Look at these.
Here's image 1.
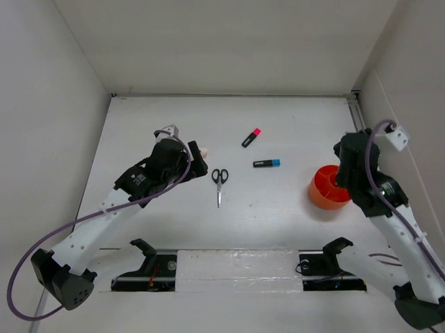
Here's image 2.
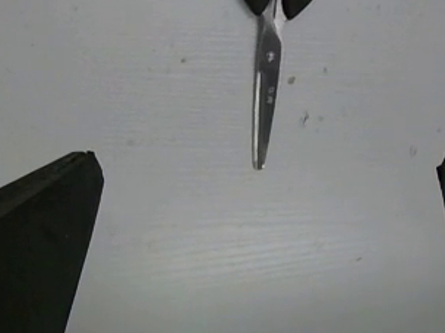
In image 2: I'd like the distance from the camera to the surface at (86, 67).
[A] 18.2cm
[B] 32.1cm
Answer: B
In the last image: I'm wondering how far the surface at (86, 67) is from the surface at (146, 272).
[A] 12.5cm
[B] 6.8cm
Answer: A
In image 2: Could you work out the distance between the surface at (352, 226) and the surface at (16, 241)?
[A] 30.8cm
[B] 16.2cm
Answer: A
